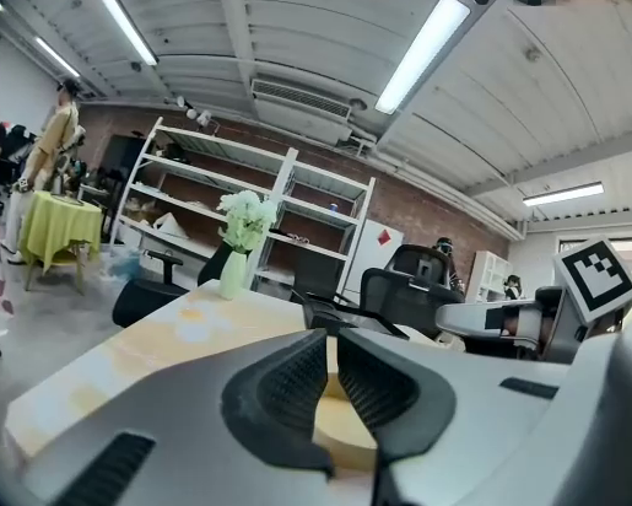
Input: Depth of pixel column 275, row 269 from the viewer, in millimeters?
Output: 2478mm
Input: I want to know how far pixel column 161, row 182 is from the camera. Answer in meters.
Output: 2.319m
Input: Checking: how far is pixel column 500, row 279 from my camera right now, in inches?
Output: 101.6in
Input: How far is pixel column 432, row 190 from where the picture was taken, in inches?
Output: 102.5in
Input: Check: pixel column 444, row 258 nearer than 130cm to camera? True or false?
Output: true
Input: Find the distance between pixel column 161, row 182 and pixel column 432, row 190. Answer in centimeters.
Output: 431.9cm
